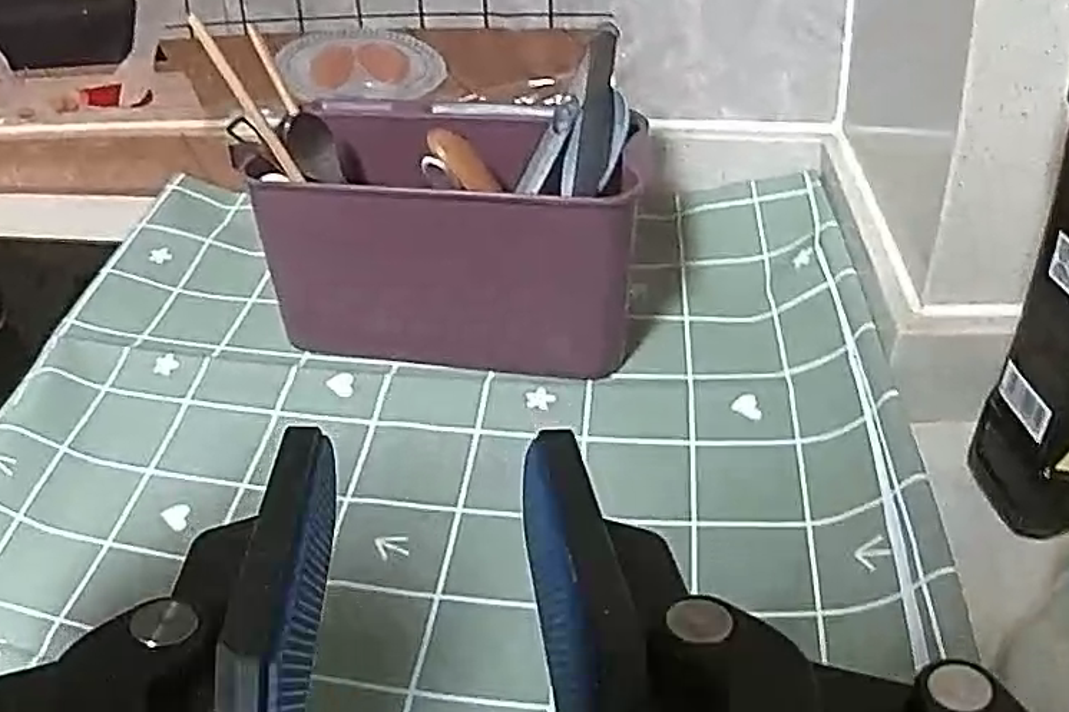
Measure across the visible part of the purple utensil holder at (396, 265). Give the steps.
Real size ≈ 17.7 cm
Edges: (256, 220), (631, 253)
Size in pixels = √((631 - 256)² + (253 - 220)²) = 376 px
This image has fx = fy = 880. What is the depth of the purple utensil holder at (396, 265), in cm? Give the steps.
Depth = focal length · real size / size in pixels = 880 · 17.7 / 376 = 41.4 cm
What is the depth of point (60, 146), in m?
0.632
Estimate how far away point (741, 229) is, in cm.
50.3
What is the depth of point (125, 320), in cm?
49.0
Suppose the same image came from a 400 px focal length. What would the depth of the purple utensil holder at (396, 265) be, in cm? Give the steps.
Depth = focal length · real size / size in pixels = 400 · 17.7 / 376 = 18.8 cm
